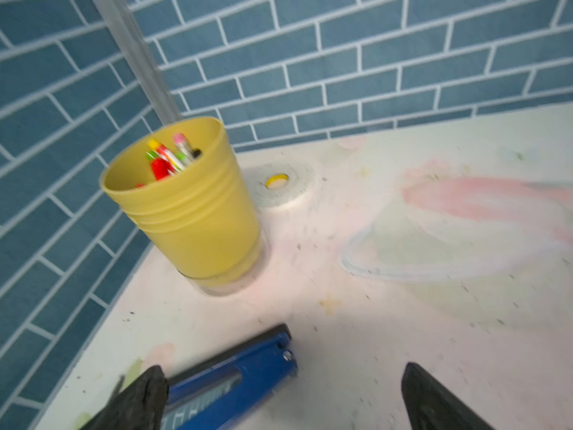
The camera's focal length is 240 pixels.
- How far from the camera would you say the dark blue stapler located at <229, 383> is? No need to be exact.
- 8 in
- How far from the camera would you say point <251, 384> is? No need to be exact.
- 7 in
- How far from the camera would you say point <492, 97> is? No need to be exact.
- 16 in
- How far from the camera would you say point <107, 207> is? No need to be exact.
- 16 in
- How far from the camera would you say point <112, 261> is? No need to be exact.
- 16 in
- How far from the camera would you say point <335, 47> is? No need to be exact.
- 16 in
